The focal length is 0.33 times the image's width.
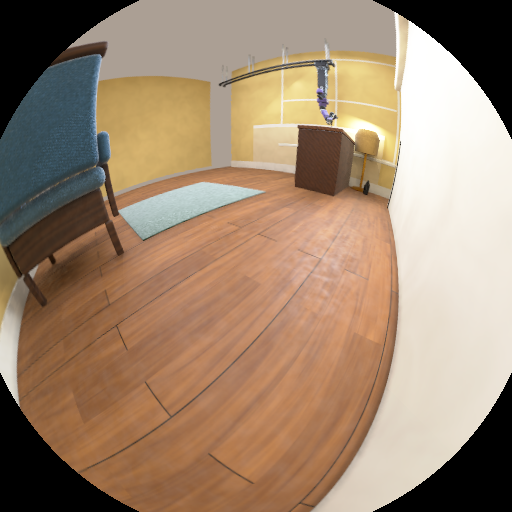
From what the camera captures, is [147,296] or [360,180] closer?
[147,296]

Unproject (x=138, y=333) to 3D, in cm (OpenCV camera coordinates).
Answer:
(-39.6, 26.1, 43.3)

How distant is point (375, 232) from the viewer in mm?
1077

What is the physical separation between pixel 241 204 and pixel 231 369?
1292mm

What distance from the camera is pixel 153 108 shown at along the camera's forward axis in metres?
2.51

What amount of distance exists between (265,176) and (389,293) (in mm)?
2720

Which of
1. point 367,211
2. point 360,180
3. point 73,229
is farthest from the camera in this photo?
point 360,180

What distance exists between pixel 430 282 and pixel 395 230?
3.152 ft

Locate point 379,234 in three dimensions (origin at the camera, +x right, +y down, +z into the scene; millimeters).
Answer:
(949, -165, 1055)

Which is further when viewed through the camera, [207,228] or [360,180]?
[360,180]

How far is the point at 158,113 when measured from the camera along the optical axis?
2.69m

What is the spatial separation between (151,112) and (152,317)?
4.83 m

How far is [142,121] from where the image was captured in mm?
2508

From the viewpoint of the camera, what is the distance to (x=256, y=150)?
3565 millimetres

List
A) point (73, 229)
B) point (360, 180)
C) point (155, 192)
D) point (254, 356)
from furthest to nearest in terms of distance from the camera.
point (360, 180), point (155, 192), point (73, 229), point (254, 356)

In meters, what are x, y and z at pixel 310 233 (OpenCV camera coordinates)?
(0.337, -0.139, 1.006)

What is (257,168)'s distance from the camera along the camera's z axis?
381.7 centimetres

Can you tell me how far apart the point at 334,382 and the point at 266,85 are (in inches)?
185.88

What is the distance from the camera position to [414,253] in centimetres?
52.1

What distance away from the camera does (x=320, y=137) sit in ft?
5.06

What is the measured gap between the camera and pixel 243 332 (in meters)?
0.48

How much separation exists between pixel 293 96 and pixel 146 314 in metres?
4.13

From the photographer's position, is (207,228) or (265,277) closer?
(265,277)
